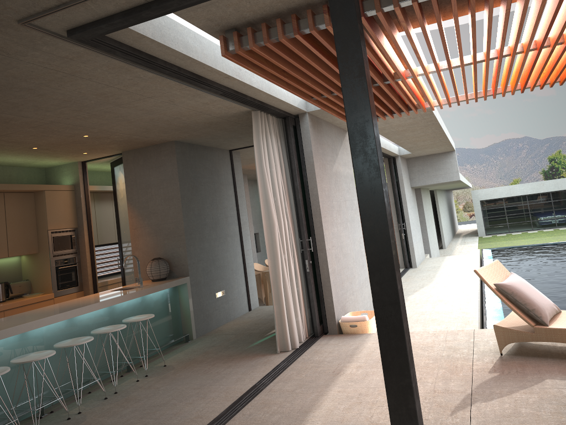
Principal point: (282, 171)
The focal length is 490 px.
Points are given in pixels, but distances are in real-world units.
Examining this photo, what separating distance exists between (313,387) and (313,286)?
1924mm

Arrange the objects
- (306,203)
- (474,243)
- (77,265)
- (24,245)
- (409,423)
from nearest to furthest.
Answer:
1. (409,423)
2. (306,203)
3. (24,245)
4. (77,265)
5. (474,243)

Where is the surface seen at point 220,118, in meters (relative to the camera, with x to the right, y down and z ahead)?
(-0.82, -0.69, 6.36)

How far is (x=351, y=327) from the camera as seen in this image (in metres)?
6.35

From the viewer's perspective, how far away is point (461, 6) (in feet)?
12.0

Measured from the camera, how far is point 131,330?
6.16 metres

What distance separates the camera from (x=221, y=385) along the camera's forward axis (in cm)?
485

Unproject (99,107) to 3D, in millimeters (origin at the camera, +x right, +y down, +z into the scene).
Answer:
(-1902, -668, 5071)

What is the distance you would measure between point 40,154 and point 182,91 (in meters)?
3.41

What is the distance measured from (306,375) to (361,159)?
336 centimetres

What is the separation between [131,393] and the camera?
16.4ft

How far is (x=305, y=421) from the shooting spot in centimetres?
379

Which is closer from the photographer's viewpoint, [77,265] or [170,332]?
[170,332]

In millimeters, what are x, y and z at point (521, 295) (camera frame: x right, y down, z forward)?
(2296, 1190, 4703)

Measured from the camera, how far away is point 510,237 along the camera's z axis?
1039 inches

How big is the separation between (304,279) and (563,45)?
13.2ft

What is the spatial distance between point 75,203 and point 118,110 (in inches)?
137

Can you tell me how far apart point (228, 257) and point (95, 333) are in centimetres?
338

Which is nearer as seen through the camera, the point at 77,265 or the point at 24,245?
the point at 24,245

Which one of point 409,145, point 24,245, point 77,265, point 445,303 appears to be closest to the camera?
point 24,245

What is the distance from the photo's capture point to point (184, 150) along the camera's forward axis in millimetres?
7650

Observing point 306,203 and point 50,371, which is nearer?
point 50,371

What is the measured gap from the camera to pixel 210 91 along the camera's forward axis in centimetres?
486
